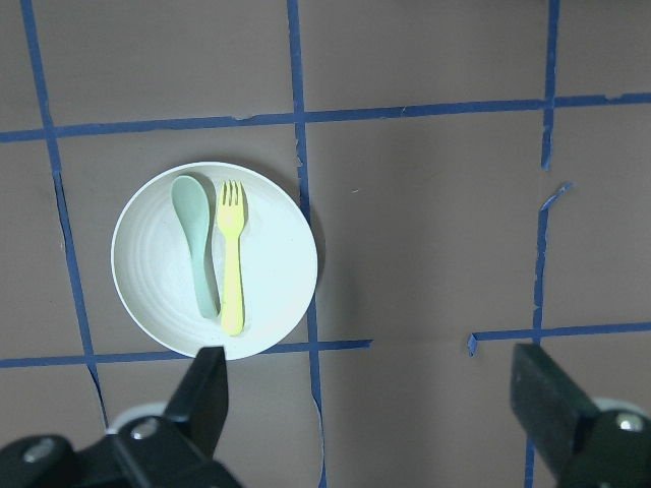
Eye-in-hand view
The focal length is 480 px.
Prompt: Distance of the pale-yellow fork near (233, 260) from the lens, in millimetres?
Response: Somewhere near 477 millimetres.

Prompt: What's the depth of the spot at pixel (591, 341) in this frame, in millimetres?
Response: Around 513 millimetres.

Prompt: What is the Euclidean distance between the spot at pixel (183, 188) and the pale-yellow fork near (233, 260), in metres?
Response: About 0.085 metres apart.

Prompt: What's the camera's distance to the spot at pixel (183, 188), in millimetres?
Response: Estimated at 454 millimetres.

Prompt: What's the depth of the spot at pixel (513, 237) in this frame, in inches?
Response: The depth is 19.1 inches.

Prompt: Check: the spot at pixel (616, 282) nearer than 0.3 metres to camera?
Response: No

